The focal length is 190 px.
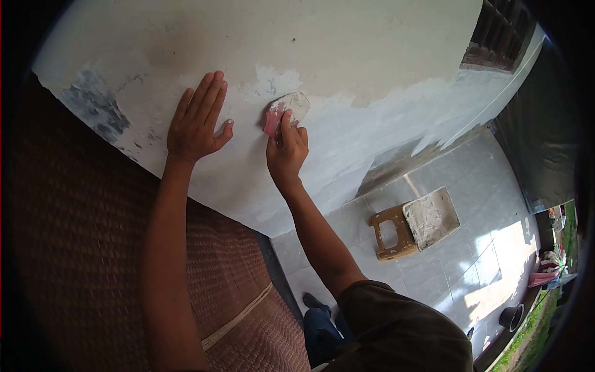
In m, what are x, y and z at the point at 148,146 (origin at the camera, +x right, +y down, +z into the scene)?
(-0.272, -0.081, 0.263)

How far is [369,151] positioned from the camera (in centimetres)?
71.3

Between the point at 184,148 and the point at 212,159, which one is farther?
the point at 212,159

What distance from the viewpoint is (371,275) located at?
4.057 feet

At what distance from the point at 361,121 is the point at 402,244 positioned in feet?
2.58

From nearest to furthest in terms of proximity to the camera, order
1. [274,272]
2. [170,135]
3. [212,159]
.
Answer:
[170,135] < [212,159] < [274,272]

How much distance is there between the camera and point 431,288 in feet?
3.68

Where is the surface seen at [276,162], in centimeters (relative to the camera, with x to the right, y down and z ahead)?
(-4.1, -5.4, 36.1)

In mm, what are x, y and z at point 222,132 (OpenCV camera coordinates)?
(-132, -103, 309)

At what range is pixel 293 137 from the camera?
34.2cm

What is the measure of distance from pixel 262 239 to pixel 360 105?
1272 mm

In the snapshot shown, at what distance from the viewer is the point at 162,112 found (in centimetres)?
22.5

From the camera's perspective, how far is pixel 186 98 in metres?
0.22

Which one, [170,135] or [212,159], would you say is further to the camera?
[212,159]

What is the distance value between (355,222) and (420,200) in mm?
575

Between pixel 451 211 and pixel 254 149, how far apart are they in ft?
3.96

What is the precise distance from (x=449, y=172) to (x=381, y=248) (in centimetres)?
118.5

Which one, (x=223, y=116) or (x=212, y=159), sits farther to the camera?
(x=212, y=159)

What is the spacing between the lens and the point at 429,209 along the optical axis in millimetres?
912

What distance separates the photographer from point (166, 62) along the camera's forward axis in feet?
0.52

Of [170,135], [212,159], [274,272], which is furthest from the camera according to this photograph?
[274,272]

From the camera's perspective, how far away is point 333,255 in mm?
354

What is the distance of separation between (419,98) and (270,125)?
0.49 m
